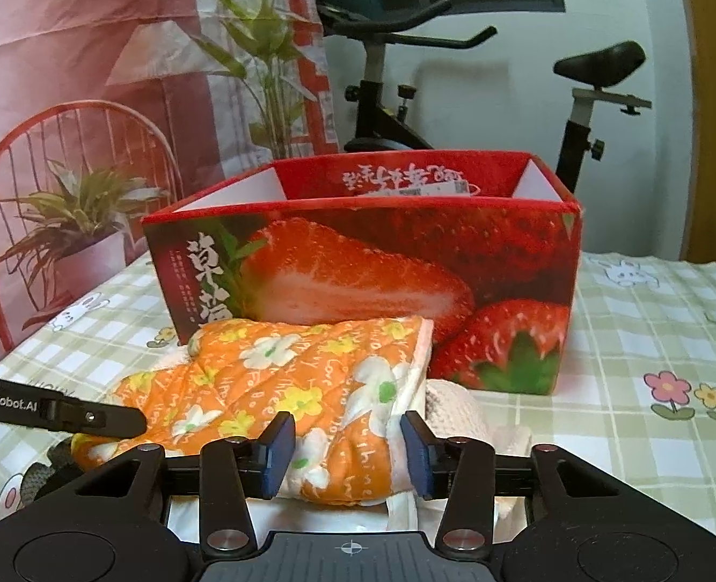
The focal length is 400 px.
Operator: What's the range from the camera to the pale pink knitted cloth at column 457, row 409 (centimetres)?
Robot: Roughly 15.9 centimetres.
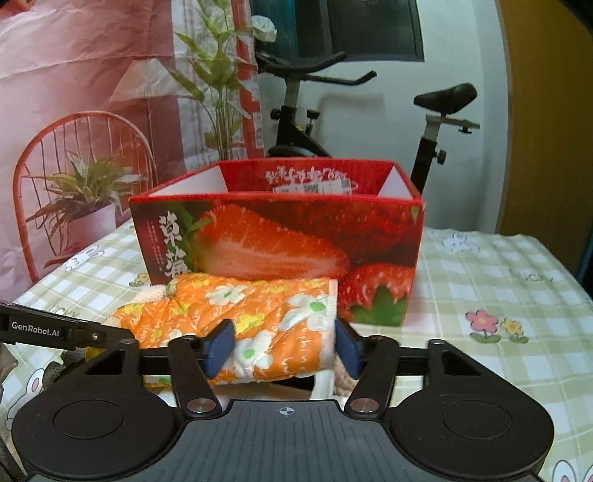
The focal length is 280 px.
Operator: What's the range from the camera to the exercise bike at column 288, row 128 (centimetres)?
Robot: Roughly 107.0 centimetres.
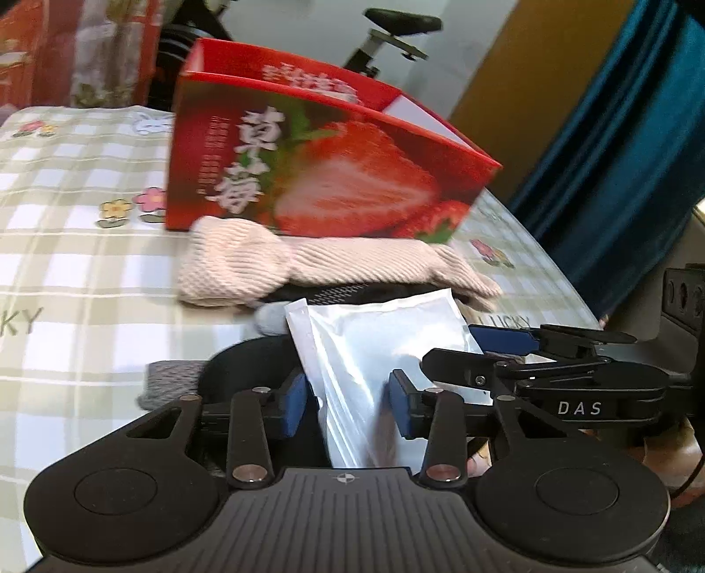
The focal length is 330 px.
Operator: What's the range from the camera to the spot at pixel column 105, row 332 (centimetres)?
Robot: Roughly 16.1 centimetres.
